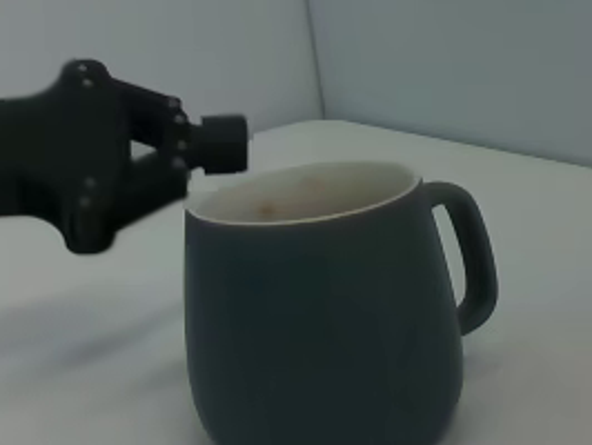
[request] which one is more distant the surface at (x=299, y=288) or the surface at (x=537, y=170)
[reply] The surface at (x=537, y=170)
[request] What distance is the surface at (x=234, y=147) from the camera at?
[reply] 538 mm
[request] Camera distance of the surface at (x=92, y=390)?
[reply] 536 mm
[request] distance camera the surface at (x=541, y=297)
[reply] 570 mm
